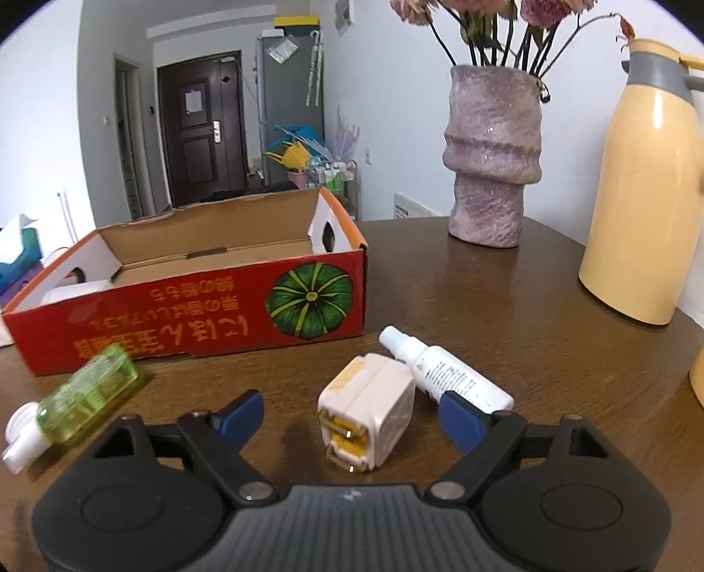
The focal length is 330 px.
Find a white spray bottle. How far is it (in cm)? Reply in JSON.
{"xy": [445, 374], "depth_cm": 17.9}
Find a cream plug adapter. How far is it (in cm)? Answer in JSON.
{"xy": [368, 412], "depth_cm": 14.1}
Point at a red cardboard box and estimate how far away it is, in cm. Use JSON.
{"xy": [189, 308], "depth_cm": 20.5}
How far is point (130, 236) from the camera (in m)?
0.364
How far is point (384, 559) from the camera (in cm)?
4.0
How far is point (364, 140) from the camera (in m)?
1.643
